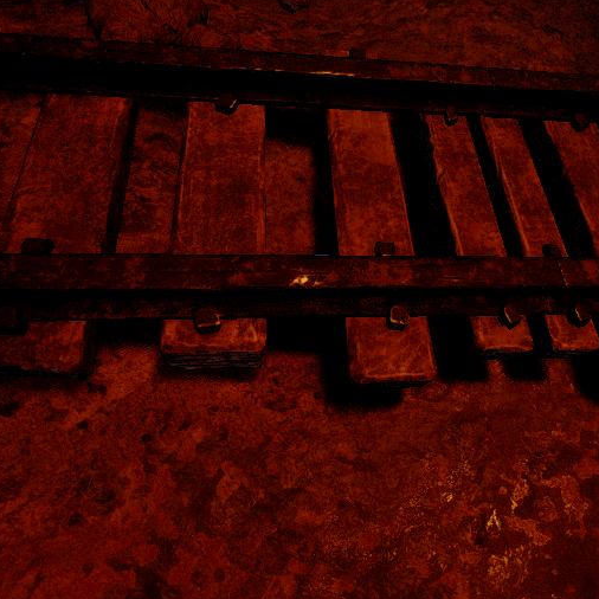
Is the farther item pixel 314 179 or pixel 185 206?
pixel 314 179

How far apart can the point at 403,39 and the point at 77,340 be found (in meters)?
1.84

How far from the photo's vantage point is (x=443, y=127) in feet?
4.01

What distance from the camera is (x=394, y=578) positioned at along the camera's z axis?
915mm

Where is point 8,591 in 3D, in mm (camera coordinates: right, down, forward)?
(-593, 597, 804)

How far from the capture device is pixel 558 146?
1238 mm

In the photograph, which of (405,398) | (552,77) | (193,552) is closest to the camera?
(193,552)

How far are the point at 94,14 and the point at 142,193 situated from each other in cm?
65

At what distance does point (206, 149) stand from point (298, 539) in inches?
42.1

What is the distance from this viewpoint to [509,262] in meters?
0.92

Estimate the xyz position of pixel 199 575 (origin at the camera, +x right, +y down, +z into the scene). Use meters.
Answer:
(-0.22, 0.62, 0.86)

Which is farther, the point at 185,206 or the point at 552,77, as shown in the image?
the point at 552,77

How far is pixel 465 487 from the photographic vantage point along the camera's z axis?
98 centimetres

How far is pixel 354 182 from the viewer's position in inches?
43.3

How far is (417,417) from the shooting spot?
1066mm

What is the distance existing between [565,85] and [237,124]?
109cm

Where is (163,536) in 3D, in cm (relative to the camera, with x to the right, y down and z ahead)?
(-31, 55, 90)

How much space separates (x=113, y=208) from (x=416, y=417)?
1.02 m

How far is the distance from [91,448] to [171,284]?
18.1 inches

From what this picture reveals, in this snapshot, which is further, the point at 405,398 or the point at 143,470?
the point at 405,398

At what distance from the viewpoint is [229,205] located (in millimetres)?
1034

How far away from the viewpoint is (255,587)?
2.90ft

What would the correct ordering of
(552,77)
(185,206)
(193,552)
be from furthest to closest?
(552,77)
(185,206)
(193,552)
